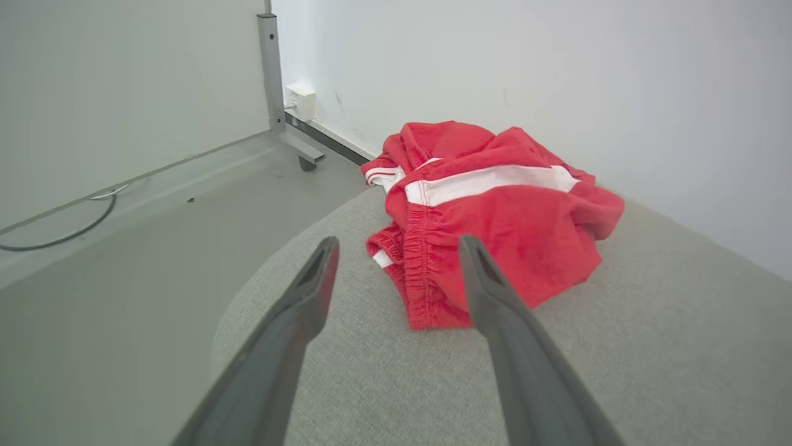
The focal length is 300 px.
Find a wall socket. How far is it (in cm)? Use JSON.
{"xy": [301, 100], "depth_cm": 88.4}
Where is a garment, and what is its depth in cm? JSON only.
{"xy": [477, 183], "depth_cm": 24.1}
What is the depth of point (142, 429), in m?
0.399
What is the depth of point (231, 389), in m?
0.058
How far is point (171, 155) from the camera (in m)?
0.687
